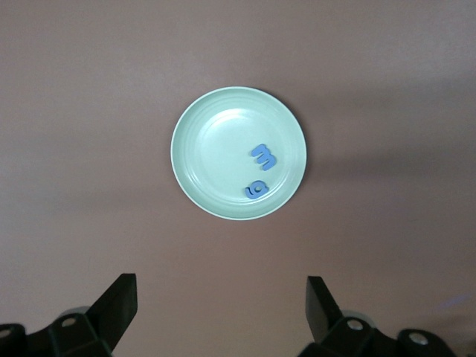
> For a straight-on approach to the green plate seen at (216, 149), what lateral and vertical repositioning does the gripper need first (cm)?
2.7 cm left, 8.7 cm up.
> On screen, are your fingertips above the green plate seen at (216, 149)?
No.
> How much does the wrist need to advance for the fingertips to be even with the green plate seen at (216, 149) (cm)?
28.8 cm.
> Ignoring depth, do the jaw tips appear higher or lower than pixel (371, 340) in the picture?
Higher.
